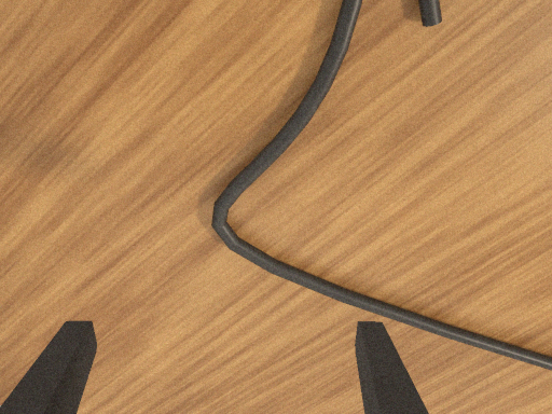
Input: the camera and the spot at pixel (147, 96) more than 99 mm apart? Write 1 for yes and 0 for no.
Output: 1
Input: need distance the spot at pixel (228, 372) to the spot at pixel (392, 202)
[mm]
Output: 100 mm
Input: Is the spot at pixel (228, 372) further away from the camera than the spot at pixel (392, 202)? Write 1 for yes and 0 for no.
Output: 1
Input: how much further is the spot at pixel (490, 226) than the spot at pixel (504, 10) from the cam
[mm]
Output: 38 mm
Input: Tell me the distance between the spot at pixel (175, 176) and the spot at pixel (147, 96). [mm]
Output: 27 mm
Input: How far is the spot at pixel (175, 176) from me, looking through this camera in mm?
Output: 170 mm
